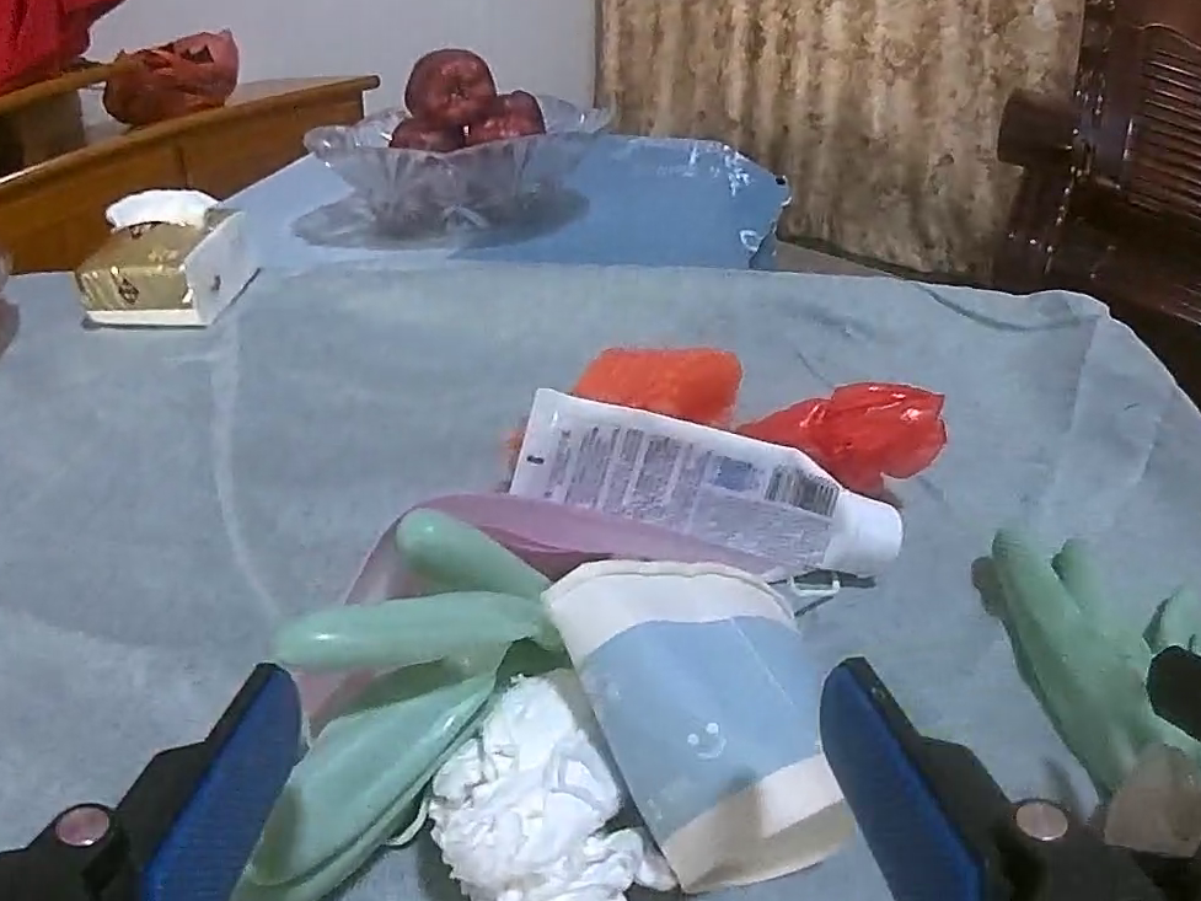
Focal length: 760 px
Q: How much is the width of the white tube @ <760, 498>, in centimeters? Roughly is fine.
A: 4 cm
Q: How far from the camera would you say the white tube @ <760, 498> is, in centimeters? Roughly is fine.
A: 24 cm
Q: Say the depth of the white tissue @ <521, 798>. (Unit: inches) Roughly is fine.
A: 6 in
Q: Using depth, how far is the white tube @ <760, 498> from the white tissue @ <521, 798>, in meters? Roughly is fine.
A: 0.13 m
